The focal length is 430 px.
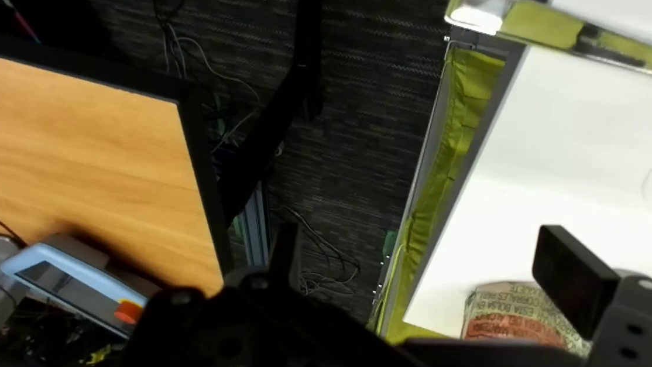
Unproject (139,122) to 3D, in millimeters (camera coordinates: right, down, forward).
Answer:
(-137, -45, 321)

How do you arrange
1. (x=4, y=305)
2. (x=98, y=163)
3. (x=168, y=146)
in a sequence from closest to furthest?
(x=168, y=146)
(x=98, y=163)
(x=4, y=305)

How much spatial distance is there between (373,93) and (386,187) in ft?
1.204

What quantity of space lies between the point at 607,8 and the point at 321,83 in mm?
1078

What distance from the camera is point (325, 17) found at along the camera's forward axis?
104.9cm

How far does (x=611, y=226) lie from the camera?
0.216 metres

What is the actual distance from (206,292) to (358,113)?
2.675 feet

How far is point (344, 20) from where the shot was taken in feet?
3.414

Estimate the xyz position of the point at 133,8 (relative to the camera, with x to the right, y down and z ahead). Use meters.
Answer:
(-0.514, -0.469, 1.178)

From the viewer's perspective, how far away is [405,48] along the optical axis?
1052mm

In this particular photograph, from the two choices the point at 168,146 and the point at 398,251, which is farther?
the point at 398,251

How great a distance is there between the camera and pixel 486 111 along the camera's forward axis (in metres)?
0.199

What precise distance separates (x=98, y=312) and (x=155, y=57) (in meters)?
0.924

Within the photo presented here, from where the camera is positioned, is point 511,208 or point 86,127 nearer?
point 511,208

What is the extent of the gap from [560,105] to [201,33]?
1.152m

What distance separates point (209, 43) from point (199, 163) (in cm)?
93.7

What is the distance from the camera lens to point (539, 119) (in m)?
0.179

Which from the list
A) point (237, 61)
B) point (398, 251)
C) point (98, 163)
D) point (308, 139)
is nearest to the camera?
point (98, 163)

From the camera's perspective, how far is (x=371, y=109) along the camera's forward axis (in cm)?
121.1

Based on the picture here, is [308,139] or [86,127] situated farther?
[308,139]

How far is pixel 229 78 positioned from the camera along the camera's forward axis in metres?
1.256

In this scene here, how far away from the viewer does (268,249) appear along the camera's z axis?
145.6 centimetres

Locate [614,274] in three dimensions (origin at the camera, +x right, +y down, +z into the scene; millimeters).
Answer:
(84, 26, 122)
